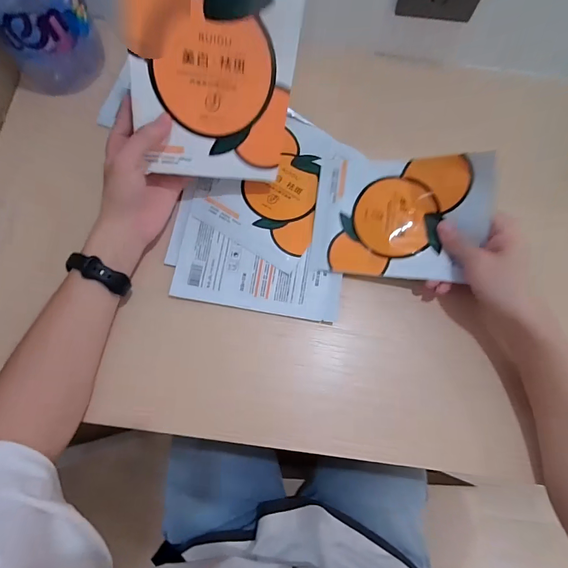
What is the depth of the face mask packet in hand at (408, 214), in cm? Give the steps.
Opposite edges: (314, 219), (492, 219)
Physical span ≈ 18.4 cm
Span in the image = 492 - 314 = 178 px
Focal length ≈ 360 px
Distance = focal length × physical span / span in the image = 360 × 18.4 / 178 = 37.2 cm
